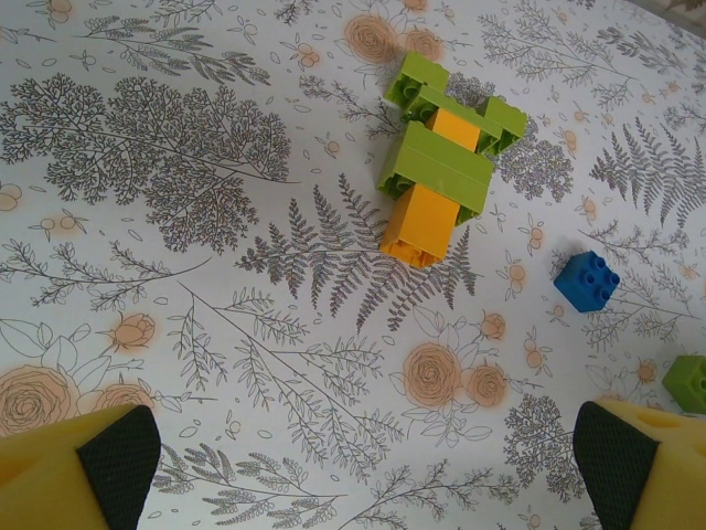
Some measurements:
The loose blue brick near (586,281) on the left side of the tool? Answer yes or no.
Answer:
no
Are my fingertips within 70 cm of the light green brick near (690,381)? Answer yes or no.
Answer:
yes
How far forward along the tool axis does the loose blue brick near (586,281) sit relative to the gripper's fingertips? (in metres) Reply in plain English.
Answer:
The along-axis distance from the fingertips to the loose blue brick near (586,281) works out to 0.194 m.
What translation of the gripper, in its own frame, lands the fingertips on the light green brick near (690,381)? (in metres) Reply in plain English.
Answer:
In the tool frame, the offset from the fingertips to the light green brick near (690,381) is 0.243 m right, 0.142 m down and 0.177 m forward.
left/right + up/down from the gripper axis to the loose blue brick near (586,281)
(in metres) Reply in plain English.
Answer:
The in-plane displacement from the gripper axis to the loose blue brick near (586,281) amounts to 0.157 m right and 0.067 m down.
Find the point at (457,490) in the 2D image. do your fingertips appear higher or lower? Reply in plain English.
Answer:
The fingertips are higher in the 2D image.
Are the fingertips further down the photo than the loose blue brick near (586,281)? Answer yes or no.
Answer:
Yes.
